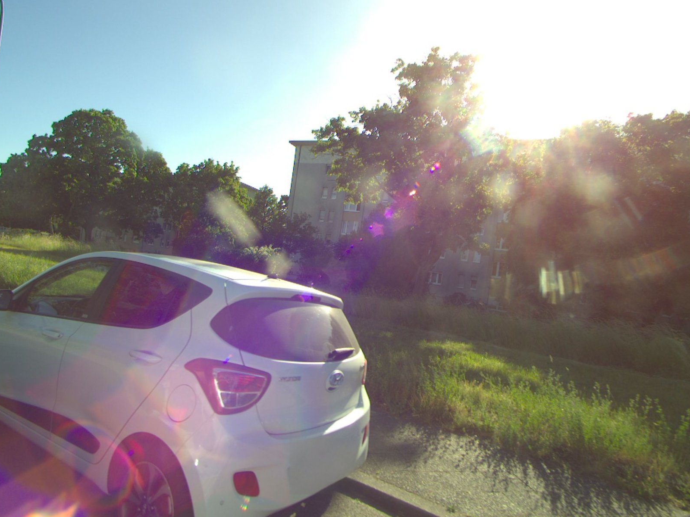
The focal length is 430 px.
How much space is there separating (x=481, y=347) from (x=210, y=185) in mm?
47178

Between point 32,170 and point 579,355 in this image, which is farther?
point 32,170

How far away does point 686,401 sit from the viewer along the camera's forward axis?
697 centimetres

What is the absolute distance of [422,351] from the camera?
857 centimetres

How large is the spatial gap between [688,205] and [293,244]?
72.2 ft

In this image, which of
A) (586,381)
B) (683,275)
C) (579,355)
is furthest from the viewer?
(683,275)

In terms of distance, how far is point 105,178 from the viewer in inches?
1789

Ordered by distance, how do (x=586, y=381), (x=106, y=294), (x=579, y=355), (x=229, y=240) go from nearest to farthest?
(x=106, y=294)
(x=586, y=381)
(x=579, y=355)
(x=229, y=240)

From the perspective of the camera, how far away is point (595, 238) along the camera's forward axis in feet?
80.6

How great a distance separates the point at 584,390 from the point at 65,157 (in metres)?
59.6

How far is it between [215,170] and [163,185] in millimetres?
6542

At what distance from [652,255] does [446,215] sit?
22175 millimetres

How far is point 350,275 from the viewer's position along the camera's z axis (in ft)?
104

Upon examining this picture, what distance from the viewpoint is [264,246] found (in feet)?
201

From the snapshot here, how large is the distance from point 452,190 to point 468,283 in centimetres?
2744

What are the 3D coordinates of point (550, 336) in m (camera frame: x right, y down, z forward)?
(5.81, 2.13, 12.27)

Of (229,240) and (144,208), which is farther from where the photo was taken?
(229,240)

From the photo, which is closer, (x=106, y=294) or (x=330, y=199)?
(x=106, y=294)

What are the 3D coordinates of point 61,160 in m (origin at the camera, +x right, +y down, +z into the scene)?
(-31.35, -10.45, 46.10)

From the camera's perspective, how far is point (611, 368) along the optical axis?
10.7 metres

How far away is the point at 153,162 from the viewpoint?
55.1 metres

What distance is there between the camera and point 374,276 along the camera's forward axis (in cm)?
3094

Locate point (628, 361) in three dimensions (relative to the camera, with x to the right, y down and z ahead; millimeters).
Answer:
(7004, 2459, 10756)
